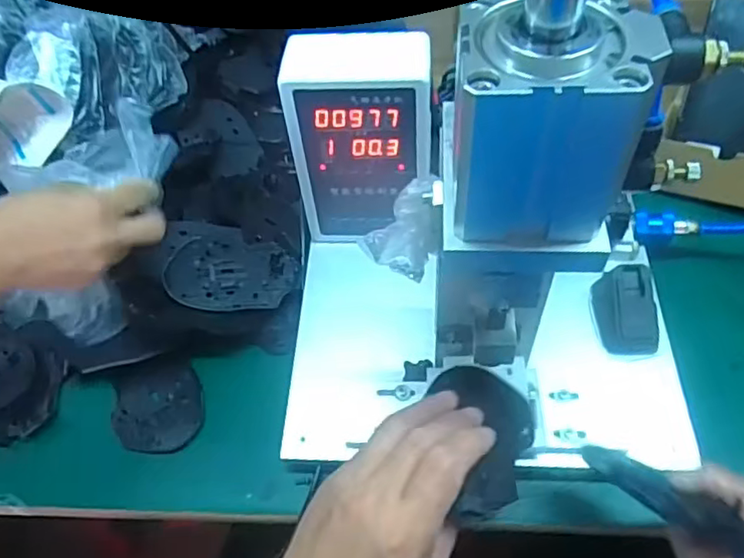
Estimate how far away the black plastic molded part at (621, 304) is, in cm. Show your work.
Endpoints: (625, 264), (625, 355)
Real size: about 7.2 cm
Size in pixels = 355 - 264 = 91 px
Focal length: about 610 px
Distance = focal length * real size / size in pixels = 610 * 7.2 / 91 = 48.3 cm
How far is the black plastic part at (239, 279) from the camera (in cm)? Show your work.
Endpoints: (164, 268), (296, 284)
Real size: about 11.8 cm
Size in pixels = sqrt((296 - 164)^2 + (284 - 268)^2) = 133 px
Distance = focal length * real size / size in pixels = 610 * 11.8 / 133 = 54.1 cm
